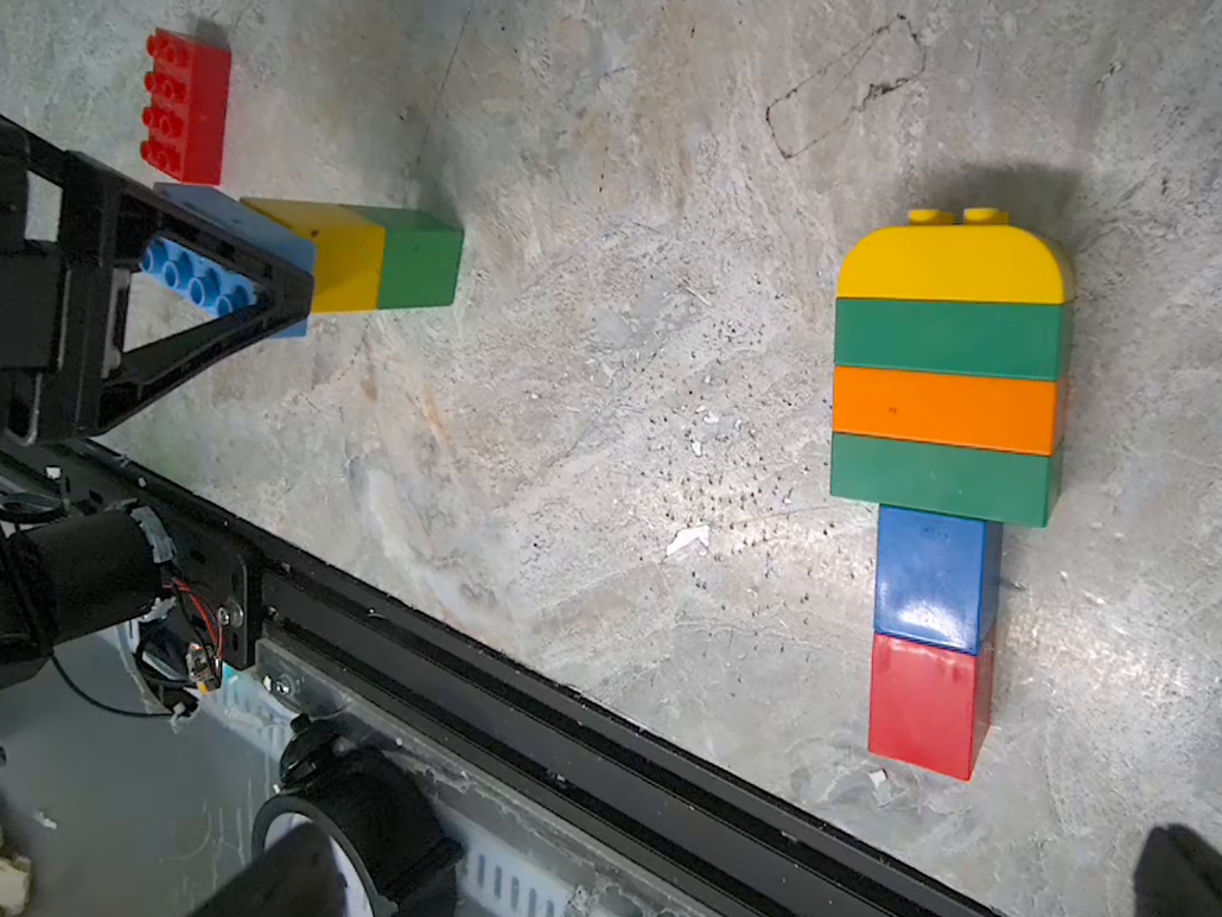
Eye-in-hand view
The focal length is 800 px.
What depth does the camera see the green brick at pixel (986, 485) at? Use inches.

8.9

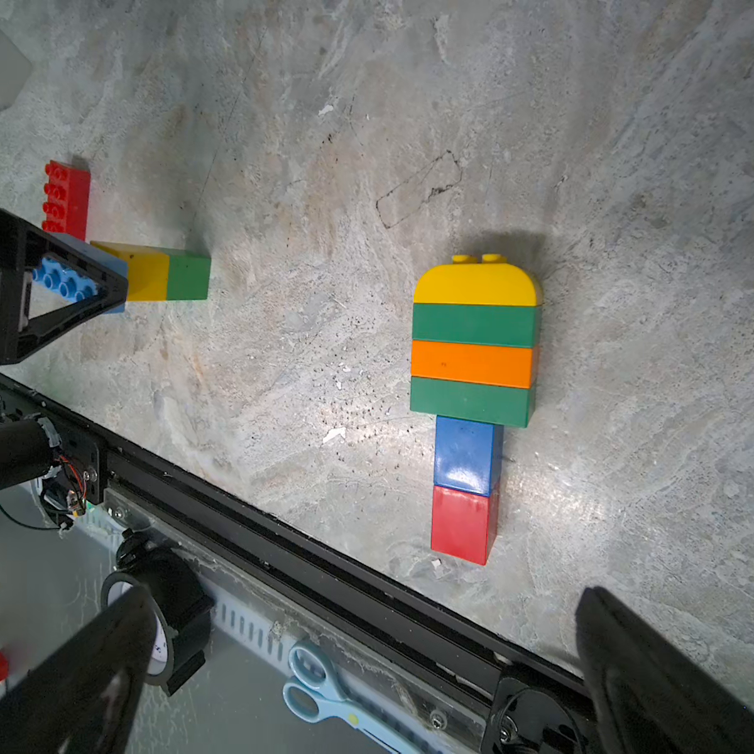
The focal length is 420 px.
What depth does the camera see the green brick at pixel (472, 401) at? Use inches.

8.9

